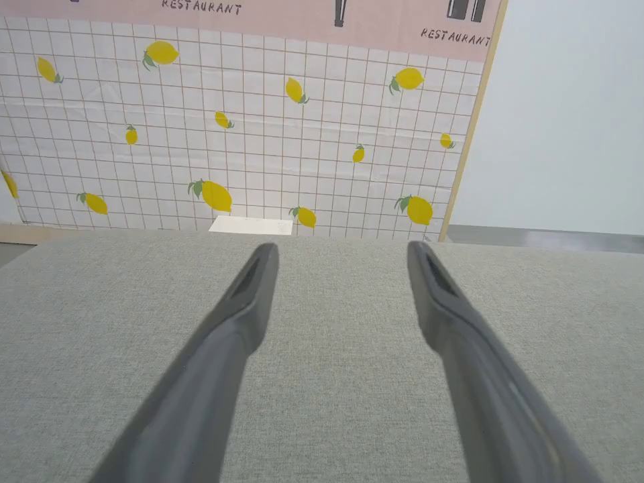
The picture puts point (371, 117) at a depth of 32.9 inches.
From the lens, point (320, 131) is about 33.5 inches away.
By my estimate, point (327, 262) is 15.6 inches from the camera.
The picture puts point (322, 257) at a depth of 16.1 inches.
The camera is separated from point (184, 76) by 30.5 inches.
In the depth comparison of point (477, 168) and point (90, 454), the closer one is point (90, 454).
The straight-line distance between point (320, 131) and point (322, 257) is 21.3 inches.
